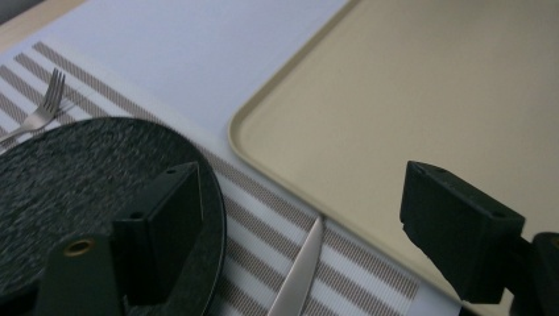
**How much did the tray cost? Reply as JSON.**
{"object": "tray", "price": null, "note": "can't tell from the photo"}

**Which is farther away in this picture, the knife blade @ 299,277 or the spot at 270,87?**
the spot at 270,87

**Can you estimate how far the knife blade @ 299,277 is from the spot at 260,121? Roughly is fine. Write numbers in words.**
five inches

**Can you tell me which is farther away, the spot at 222,194 or the spot at 260,121?**
the spot at 260,121

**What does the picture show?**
A gripper's dark fingers are over a table set with a dark speckled round plate, a fork and a knife on a striped mat, beside a beige tray.

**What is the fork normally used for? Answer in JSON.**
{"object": "fork", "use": "picking up and eating food"}

